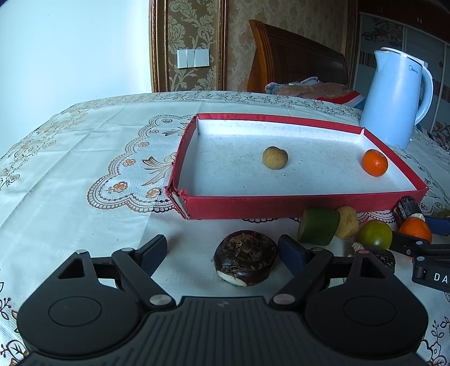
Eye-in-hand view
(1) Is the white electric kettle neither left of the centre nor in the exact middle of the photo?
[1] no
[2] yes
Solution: 2
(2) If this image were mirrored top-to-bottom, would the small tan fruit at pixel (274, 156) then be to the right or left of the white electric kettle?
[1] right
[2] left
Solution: 2
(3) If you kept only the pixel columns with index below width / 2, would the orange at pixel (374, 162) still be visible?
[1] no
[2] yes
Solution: 1
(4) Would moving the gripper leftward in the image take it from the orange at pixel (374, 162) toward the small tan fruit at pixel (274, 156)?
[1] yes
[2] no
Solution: 1
